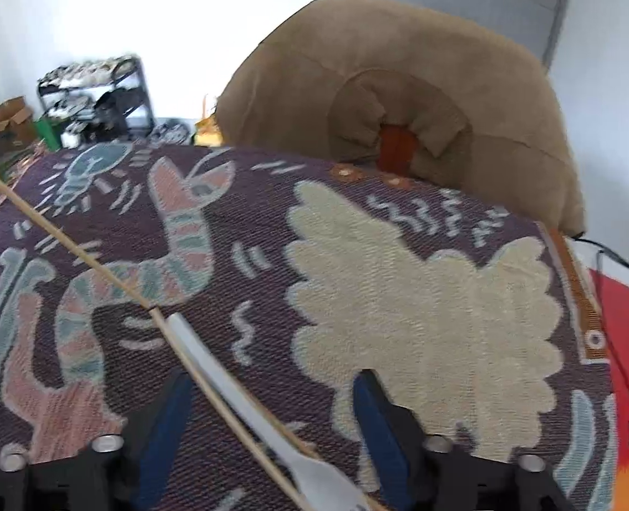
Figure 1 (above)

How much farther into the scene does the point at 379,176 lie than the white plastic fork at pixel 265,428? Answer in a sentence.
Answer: In this image, the point at 379,176 is behind the white plastic fork at pixel 265,428 by roughly 16.5 cm.
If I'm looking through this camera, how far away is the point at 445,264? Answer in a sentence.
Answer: Looking through the camera, the point at 445,264 is about 27.2 cm away.
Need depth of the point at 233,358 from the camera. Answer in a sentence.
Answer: Along the camera's viewing axis, the point at 233,358 is 20.6 cm out.
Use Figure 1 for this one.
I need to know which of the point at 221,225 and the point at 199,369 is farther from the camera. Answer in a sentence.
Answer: When the point at 221,225 and the point at 199,369 are compared by camera distance, the farther is the point at 221,225.
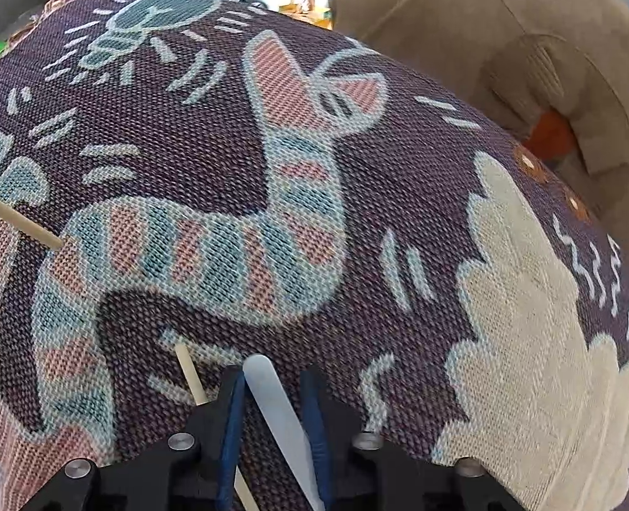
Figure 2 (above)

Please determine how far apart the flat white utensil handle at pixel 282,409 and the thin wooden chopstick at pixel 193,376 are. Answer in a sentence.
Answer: The flat white utensil handle at pixel 282,409 and the thin wooden chopstick at pixel 193,376 sit about 3.5 cm from each other.
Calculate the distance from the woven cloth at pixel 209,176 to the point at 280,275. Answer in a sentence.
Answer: From the woven cloth at pixel 209,176 to the point at 280,275 it is 5.6 cm.
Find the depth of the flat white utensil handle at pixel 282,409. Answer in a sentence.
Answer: The estimated depth of the flat white utensil handle at pixel 282,409 from the camera is 11.5 cm.
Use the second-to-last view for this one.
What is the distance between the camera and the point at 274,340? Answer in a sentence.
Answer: Judging by eye, the point at 274,340 is 21.7 cm from the camera.
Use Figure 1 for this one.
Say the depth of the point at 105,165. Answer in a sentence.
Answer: The distance between the lens and the point at 105,165 is 33.0 cm.
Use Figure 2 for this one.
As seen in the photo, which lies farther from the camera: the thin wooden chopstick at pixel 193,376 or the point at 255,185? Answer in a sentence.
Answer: Seen from the camera, of the thin wooden chopstick at pixel 193,376 and the point at 255,185 the further one is the point at 255,185.
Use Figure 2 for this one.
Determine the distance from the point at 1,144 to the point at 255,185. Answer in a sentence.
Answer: The actual distance between the point at 1,144 and the point at 255,185 is close to 16.2 cm.
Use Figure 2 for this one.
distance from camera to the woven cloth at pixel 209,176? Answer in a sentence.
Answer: The range from the camera to the woven cloth at pixel 209,176 is 14.5 cm.
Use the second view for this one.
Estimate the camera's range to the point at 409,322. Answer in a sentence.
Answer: Relative to the camera, the point at 409,322 sits at a depth of 13.9 cm.
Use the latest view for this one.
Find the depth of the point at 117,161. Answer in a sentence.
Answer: The camera depth at the point at 117,161 is 14.1 cm.
